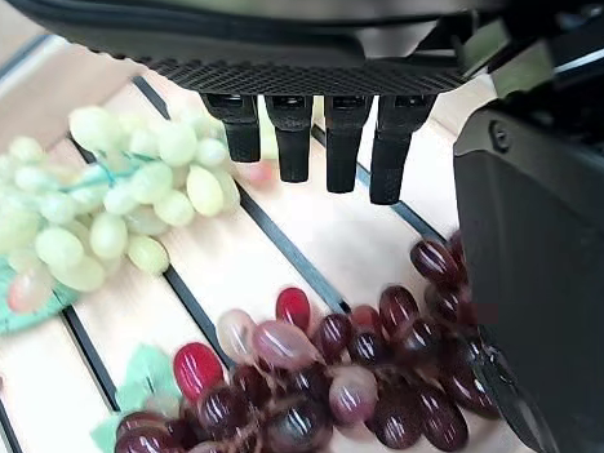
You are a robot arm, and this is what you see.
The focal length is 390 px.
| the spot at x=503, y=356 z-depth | 8 cm |
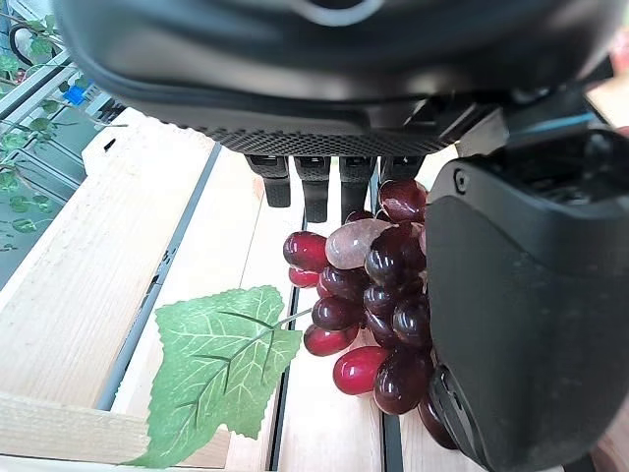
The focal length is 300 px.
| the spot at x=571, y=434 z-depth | 6 cm |
